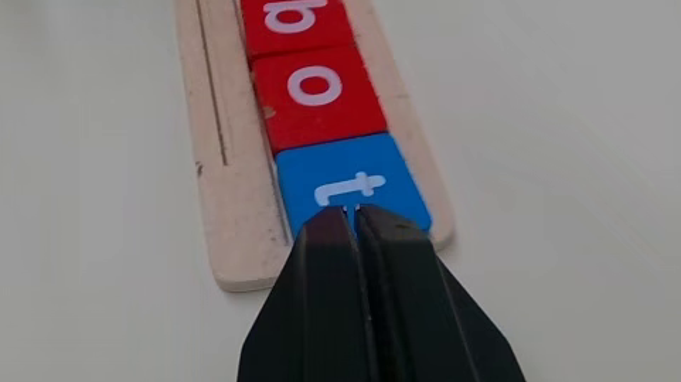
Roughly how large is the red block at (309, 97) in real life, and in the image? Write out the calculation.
Real span ≈ 3.3 cm
Opposite edges: (261, 108), (371, 84)
Span in the image = √((371 − 261)² + (108 − 84)²) = 113 px
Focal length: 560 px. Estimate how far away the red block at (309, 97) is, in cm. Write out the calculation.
Depth = focal length × real span / span in the image = 560 × 3.3 / 113 = 16.4 cm
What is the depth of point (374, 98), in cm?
15.9
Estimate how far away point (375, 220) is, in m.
0.085
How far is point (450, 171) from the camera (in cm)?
16.1
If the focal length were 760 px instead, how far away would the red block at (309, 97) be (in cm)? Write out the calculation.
Depth = focal length × real span / span in the image = 760 × 3.3 / 113 = 22.2 cm
